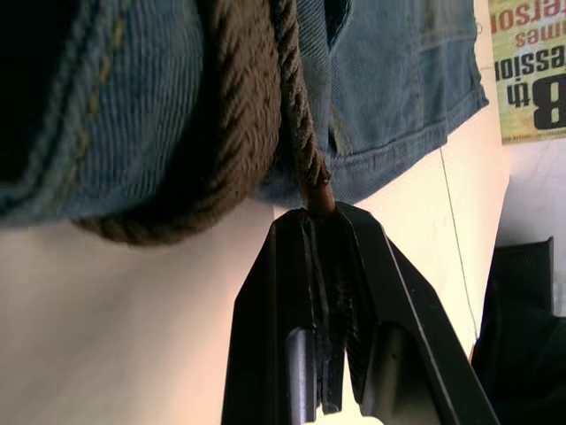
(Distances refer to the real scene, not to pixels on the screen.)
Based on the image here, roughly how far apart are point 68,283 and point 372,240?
7.4 cm

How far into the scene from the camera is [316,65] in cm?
11.3

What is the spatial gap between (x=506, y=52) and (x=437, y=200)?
476 millimetres

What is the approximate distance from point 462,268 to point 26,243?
17.63 inches

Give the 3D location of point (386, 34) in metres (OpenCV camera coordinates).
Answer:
(0.065, -0.109, 0.219)

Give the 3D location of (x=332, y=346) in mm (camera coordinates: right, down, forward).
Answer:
(9, 27, 68)

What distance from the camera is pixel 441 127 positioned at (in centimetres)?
31.5

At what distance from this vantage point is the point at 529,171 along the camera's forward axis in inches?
30.03

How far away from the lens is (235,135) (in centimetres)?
6.5

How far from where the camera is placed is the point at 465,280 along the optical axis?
434 mm

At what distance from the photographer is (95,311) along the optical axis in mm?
91

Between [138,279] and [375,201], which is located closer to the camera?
[138,279]

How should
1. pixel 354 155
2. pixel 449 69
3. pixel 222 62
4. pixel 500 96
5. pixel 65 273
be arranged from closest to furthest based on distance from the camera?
pixel 222 62, pixel 65 273, pixel 354 155, pixel 449 69, pixel 500 96

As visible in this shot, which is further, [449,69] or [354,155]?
[449,69]

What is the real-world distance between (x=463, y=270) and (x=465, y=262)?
0.01m

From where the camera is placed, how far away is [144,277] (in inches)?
3.96

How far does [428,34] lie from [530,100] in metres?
0.52

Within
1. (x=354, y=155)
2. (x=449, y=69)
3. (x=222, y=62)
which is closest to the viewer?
(x=222, y=62)

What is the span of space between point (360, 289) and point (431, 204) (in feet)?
0.97

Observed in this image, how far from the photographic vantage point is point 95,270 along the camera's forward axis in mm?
90

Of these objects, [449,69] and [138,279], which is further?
[449,69]

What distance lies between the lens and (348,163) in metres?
0.19

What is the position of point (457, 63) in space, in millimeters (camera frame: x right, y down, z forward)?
(183, -153, 367)
